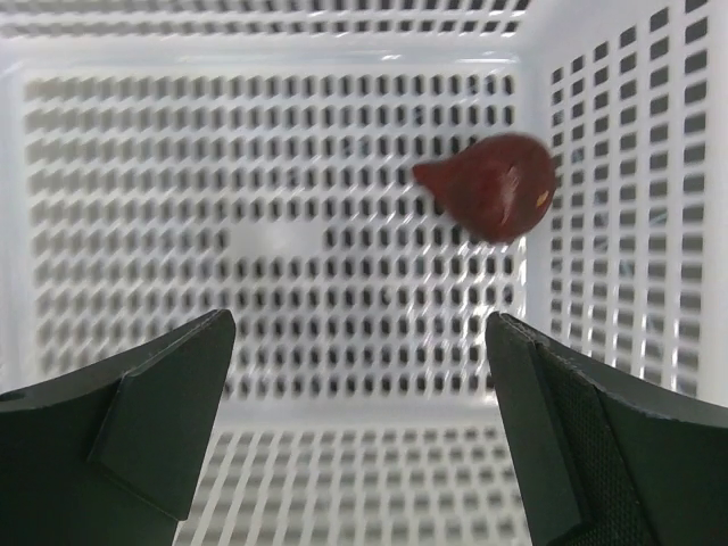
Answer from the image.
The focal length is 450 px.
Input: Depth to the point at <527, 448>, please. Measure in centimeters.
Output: Approximately 10.3 cm.
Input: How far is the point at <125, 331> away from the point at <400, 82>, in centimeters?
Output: It comes to 19.8 cm.
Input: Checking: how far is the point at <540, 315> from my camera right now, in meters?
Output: Depth: 0.239 m.
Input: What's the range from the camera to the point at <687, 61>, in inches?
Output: 6.2 in or so.
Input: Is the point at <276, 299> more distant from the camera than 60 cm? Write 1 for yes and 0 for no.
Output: 0
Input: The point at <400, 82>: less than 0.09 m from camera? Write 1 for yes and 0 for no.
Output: 0
